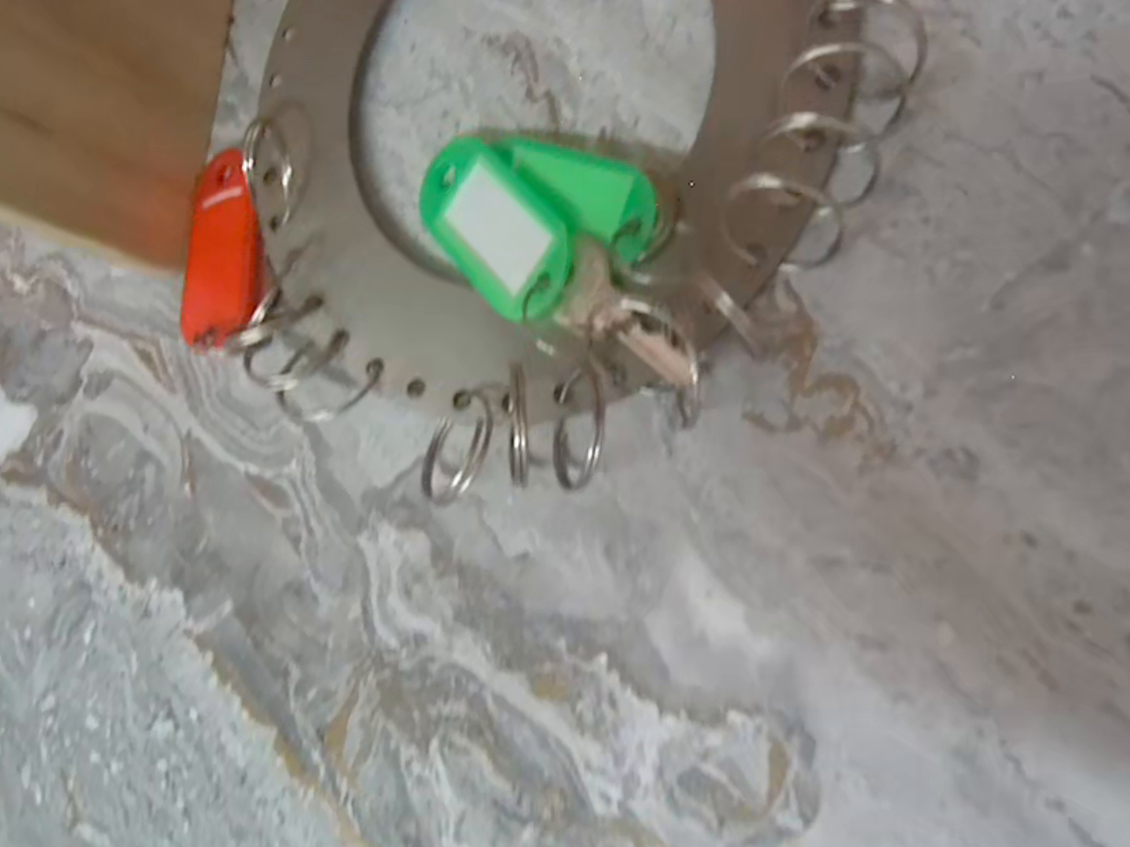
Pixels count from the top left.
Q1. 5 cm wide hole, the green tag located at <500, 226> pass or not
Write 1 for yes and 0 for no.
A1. 1

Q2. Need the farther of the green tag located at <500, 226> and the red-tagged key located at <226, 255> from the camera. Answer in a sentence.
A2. Of the green tag located at <500, 226> and the red-tagged key located at <226, 255>, the one with the larger depth is the red-tagged key.

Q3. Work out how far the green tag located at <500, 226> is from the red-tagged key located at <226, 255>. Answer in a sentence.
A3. Between the green tag located at <500, 226> and the red-tagged key located at <226, 255>, the distance is 7.6 cm.

